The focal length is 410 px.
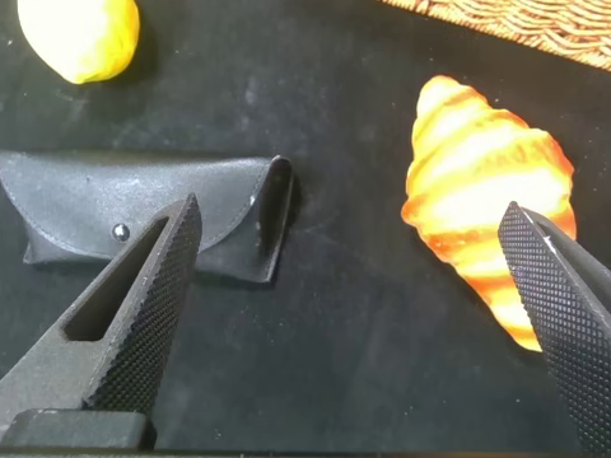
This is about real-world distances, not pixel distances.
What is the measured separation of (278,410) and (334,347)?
0.047 m

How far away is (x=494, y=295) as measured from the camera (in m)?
0.201

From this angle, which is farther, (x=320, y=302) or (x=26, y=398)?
(x=320, y=302)

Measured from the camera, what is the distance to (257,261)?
0.240 metres

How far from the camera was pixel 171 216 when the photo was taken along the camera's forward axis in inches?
4.52

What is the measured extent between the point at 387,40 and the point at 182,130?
14.2cm

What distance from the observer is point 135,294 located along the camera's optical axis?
0.089 meters

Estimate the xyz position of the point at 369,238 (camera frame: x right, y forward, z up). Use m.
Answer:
(0.038, 0.240, -0.006)

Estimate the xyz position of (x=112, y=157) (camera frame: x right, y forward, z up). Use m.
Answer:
(-0.111, 0.242, 0.042)

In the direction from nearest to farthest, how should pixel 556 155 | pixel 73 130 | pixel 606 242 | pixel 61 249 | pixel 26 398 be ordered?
pixel 26 398
pixel 556 155
pixel 606 242
pixel 61 249
pixel 73 130

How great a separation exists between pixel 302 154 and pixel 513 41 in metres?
0.143

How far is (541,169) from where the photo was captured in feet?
0.612

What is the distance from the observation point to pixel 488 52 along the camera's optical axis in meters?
0.243

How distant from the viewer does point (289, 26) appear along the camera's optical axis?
10.62 inches

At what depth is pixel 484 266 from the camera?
7.76 inches

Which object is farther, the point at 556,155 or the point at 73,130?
the point at 73,130

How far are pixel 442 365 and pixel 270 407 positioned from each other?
9.9cm

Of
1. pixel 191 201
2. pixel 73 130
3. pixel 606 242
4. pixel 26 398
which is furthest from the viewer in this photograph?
pixel 73 130

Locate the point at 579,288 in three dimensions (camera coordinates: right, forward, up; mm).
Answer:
(59, 86, -13)

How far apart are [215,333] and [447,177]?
0.516 feet

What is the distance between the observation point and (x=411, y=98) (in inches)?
9.77

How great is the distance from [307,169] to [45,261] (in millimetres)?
171

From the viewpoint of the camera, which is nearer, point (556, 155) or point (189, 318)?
point (556, 155)
